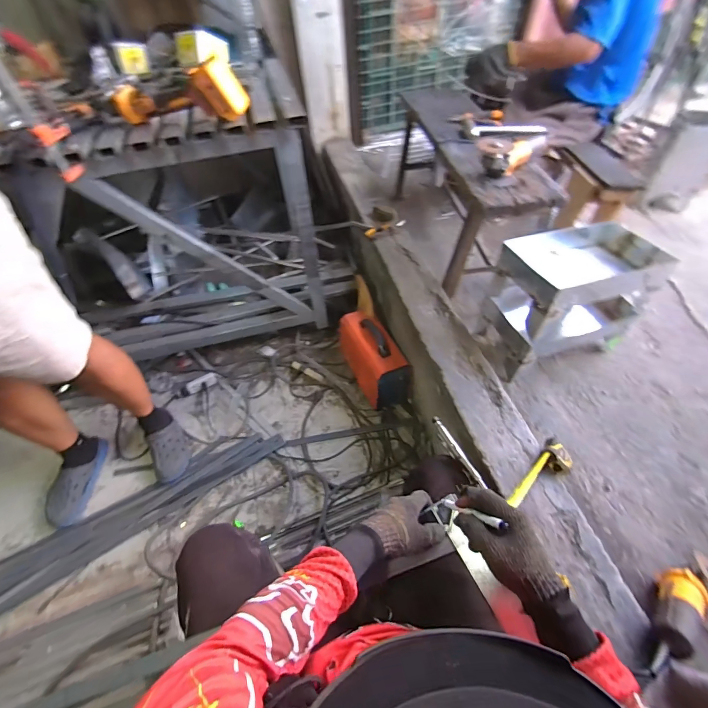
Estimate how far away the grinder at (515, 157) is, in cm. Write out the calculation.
Opposite edges: (476, 145), (546, 142)
Real span ~ 20.0 cm
Apparent span = sqrt((546 - 476)**2 + (145 - 142)**2) = 70 px
Focal length ~ 360 px
Distance = focal length * real span / apparent span = 360 * 20.0 / 70 = 102.9 cm
